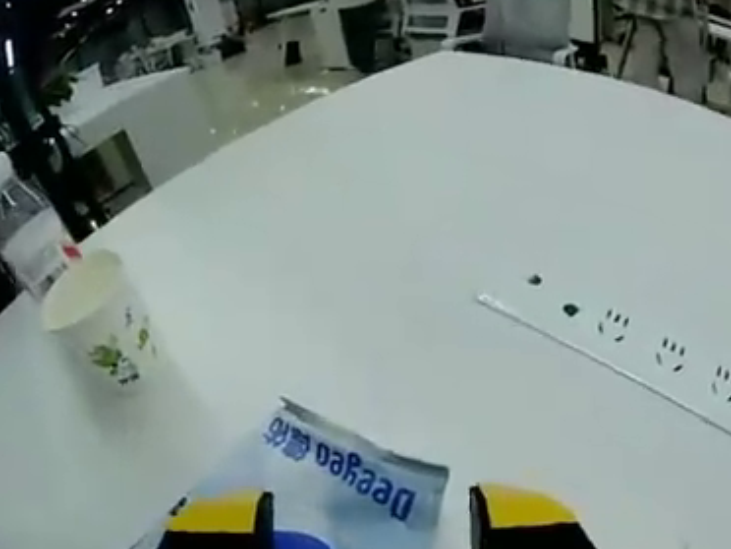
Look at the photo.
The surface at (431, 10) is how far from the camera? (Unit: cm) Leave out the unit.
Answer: 230.0
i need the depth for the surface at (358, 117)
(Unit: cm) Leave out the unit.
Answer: 54.5
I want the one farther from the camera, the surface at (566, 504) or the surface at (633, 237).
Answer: surface at (633, 237)
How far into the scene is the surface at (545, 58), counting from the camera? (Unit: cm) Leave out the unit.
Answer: 167.1
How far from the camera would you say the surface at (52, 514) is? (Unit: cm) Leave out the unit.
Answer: 17.9
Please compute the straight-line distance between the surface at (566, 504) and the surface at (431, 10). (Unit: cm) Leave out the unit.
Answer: 284.8
